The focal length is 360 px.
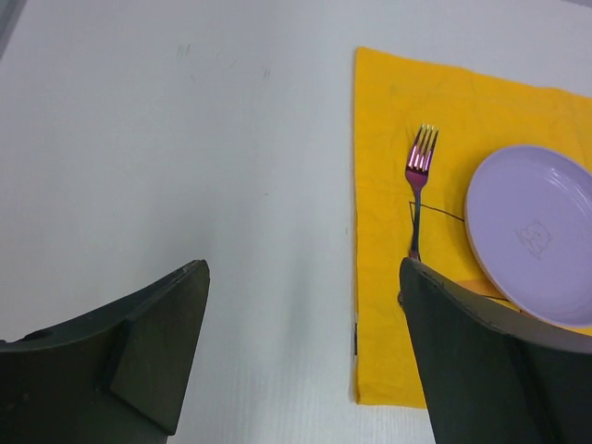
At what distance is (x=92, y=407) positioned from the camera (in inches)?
2.75

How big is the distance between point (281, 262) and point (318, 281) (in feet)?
0.126

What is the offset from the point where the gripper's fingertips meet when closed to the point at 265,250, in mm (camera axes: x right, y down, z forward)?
(-33, 6, 184)

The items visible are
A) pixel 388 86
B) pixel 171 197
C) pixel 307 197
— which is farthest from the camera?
pixel 388 86

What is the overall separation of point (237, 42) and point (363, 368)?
0.367 m

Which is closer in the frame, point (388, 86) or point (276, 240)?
point (276, 240)

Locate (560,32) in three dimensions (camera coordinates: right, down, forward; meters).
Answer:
(0.380, -0.278, 0.523)

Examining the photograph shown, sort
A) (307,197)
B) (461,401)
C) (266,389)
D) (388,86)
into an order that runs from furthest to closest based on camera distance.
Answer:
(388,86) → (307,197) → (266,389) → (461,401)

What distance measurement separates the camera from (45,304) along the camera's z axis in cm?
28.4

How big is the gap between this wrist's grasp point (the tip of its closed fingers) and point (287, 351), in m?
0.183

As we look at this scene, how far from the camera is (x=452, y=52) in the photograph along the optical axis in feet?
1.532

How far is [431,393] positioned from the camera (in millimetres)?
112

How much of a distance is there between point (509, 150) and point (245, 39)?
324mm

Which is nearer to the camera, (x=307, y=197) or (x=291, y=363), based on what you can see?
(x=291, y=363)

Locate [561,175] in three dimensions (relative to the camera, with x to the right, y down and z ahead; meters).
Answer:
(0.304, -0.055, 0.417)

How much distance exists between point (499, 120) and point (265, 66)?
0.955 ft

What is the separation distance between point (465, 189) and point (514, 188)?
2.40 inches

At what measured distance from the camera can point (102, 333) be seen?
0.244 ft

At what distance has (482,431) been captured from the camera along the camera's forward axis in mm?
81

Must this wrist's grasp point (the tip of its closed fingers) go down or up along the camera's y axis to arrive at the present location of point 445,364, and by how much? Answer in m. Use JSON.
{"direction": "down", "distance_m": 0.021}

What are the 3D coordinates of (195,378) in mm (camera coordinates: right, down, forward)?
(-84, 125, 287)

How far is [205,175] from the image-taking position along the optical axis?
1.137 feet

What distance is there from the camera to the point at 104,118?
0.346 metres

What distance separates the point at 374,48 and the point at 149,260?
1.171 feet

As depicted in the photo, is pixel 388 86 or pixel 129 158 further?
pixel 388 86

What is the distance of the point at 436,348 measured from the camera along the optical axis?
0.354 feet

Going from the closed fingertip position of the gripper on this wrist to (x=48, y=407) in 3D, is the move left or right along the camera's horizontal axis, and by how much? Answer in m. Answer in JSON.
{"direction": "left", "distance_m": 0.043}
